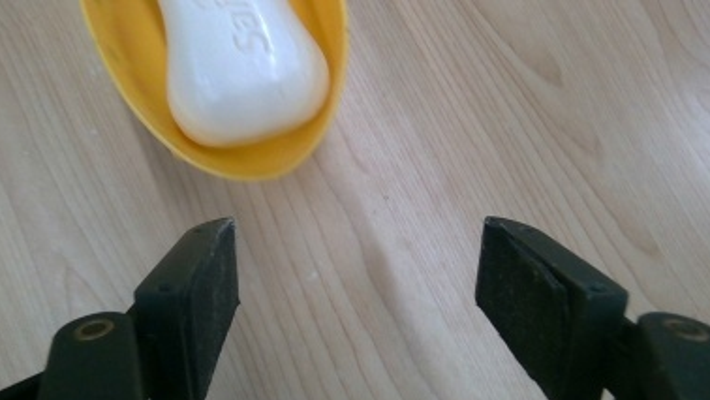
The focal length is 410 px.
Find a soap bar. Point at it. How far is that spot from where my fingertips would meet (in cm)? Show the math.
Where the fingertips would meet: pixel (358, 248), depth ≈ 11.2 cm
Soap bar: pixel (248, 72), depth ≈ 11.9 cm
Forward = object depth - fingertip depth = 11.9 - 11.2 = 0.7 cm
Right of the fingertips ≈ -3.1 cm
Down from the fingertips ≈ -5.1 cm
Total distance = sqrt(forward^2 + right^2 + down^2) = sqrt(0.7^2 + (-3.1)^2 + (-5.1)^2) = 6.0 cm
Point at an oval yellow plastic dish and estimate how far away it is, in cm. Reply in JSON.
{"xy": [123, 21], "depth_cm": 12.9}
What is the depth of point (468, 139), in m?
0.174
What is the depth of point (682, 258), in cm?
17.1
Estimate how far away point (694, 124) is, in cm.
17.6
